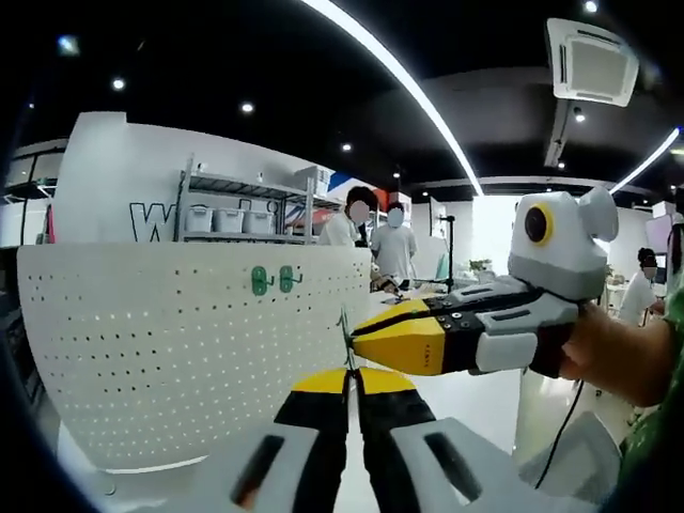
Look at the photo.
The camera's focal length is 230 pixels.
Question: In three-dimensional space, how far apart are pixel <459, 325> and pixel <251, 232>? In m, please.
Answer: Straight line: 2.34 meters.

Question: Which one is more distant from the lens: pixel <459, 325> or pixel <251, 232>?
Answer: That's pixel <251, 232>.

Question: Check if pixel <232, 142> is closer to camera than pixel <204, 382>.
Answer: Nope

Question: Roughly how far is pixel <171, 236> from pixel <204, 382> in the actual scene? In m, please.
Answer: About 2.47 meters apart.

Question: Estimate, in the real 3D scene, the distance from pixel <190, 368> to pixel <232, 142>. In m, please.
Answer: Straight line: 3.02 meters.

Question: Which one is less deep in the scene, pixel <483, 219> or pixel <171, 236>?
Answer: Closer: pixel <171, 236>

